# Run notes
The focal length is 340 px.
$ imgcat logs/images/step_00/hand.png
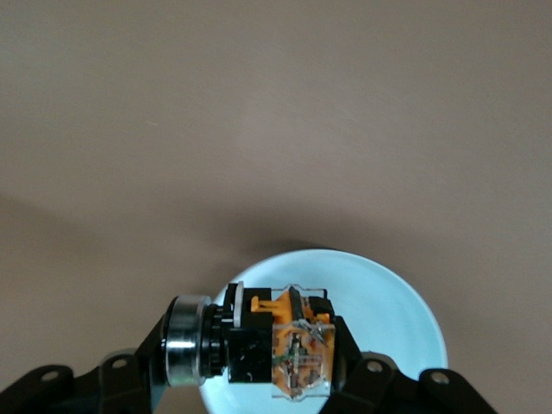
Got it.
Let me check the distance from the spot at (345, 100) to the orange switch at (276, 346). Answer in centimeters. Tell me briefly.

Somewhere around 18.2 centimetres.

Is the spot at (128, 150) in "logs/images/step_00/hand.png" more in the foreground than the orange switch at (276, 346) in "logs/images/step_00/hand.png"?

no

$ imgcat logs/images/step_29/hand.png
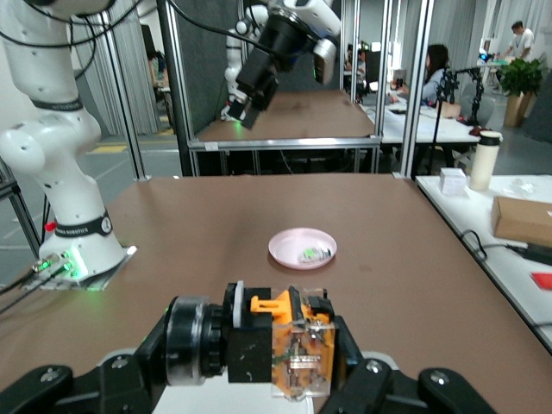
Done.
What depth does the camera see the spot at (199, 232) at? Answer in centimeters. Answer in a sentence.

The depth is 102.9 centimetres.

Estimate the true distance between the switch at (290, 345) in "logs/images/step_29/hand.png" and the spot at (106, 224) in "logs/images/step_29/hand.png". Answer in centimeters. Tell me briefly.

Around 84.2 centimetres, point to point.

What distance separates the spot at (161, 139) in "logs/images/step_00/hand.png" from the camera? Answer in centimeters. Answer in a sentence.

The spot at (161, 139) in "logs/images/step_00/hand.png" sits about 25.4 centimetres away.

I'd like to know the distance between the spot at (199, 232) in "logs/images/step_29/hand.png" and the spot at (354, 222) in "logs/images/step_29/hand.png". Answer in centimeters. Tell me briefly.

48.5 centimetres or so.

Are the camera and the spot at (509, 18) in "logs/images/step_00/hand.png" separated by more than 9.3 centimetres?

yes

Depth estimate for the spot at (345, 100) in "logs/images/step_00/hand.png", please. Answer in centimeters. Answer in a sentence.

That's 24.2 centimetres.

